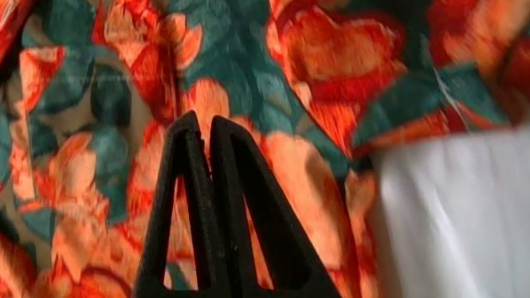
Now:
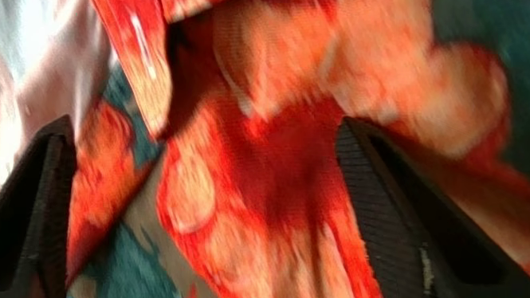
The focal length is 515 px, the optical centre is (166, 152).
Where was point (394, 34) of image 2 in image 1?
out of view
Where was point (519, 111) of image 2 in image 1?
out of view
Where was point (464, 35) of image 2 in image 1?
out of view
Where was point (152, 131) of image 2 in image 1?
out of view
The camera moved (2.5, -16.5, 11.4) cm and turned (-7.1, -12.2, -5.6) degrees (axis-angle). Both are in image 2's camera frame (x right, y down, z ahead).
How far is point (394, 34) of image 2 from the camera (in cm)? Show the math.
Same point in image 1: out of view, so can't triangulate
Depth ≈ 11.0 cm
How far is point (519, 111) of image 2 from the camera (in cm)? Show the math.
Same point in image 1: out of view, so can't triangulate
Depth ≈ 10.1 cm
